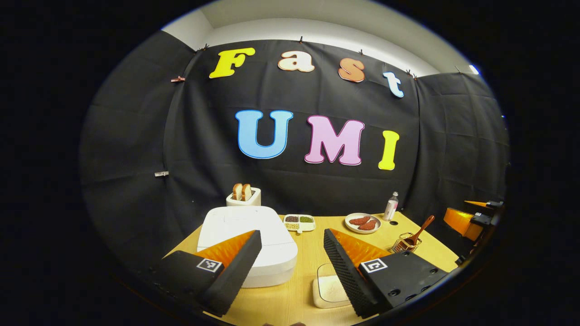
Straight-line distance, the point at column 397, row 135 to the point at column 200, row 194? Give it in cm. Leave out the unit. 141.0
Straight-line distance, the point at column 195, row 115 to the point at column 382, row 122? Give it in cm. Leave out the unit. 120.1
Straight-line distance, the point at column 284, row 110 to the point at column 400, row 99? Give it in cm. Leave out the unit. 86.9
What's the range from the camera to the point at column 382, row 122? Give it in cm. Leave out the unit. 76.7
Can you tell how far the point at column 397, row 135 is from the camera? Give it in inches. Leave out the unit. 30.4
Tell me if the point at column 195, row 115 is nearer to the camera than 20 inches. no
